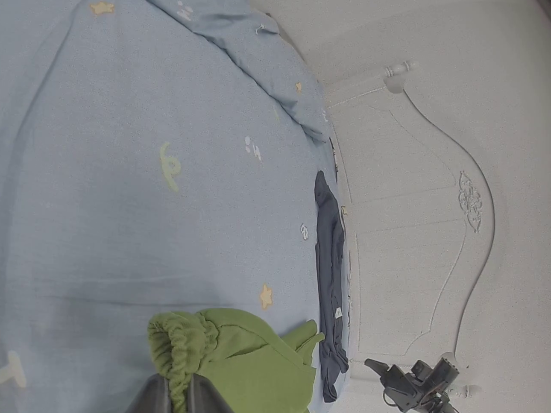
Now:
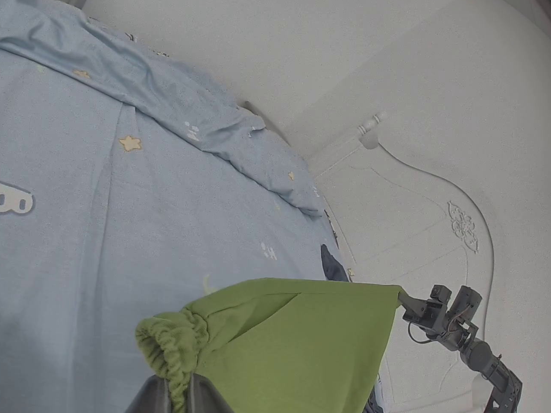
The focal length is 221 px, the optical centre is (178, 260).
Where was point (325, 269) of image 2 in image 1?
[316, 193]
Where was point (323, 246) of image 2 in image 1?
[321, 173]
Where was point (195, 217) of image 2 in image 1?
[165, 85]
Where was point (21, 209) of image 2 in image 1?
out of view
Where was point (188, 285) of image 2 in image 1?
[138, 146]
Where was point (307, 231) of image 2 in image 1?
[306, 151]
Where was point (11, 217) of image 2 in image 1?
out of view
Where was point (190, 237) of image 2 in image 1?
[153, 102]
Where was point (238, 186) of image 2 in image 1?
[231, 77]
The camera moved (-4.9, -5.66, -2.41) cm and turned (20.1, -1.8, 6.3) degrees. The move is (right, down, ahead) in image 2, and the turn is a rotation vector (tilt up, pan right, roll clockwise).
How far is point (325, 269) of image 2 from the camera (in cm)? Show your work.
In image 1: (316, 193)
Lens distortion: too large to triangulate
Depth ≈ 58.3 cm
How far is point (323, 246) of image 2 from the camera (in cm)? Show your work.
In image 1: (321, 173)
Lens distortion: too large to triangulate
Depth ≈ 68.7 cm
